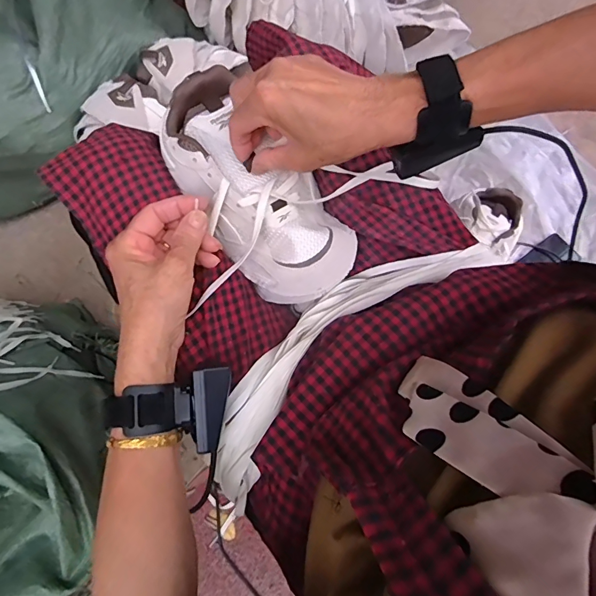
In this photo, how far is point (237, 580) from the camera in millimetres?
680

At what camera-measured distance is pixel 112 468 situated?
0.300 metres

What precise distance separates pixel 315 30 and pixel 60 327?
641 millimetres

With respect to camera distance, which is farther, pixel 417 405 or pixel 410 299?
pixel 410 299

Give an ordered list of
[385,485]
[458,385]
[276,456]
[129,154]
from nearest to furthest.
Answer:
[385,485]
[458,385]
[276,456]
[129,154]

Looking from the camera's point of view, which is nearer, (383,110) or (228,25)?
(383,110)

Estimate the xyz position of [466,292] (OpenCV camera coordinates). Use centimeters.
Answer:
(13.2, -0.4, 33.0)

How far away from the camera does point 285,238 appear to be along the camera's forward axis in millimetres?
387

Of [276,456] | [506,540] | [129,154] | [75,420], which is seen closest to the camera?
[506,540]

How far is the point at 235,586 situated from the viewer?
2.221 ft

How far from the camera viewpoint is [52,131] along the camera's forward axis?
0.664 metres

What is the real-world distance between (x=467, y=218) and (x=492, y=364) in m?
0.554

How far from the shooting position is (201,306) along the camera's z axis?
384 mm

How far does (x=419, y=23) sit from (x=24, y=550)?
1.064m

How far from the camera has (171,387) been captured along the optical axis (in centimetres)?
32.8

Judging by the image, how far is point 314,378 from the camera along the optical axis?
336 mm

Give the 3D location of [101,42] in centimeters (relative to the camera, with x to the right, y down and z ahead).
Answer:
(-32.5, -42.3, 69.4)

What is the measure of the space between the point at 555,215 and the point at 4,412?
3.175 feet

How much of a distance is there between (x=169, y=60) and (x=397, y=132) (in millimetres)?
550

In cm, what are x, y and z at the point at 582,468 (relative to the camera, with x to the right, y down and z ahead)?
(11.6, 6.9, 17.1)

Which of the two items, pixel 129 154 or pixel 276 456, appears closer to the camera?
pixel 276 456

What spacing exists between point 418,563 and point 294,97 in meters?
0.286

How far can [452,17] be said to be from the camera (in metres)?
0.841
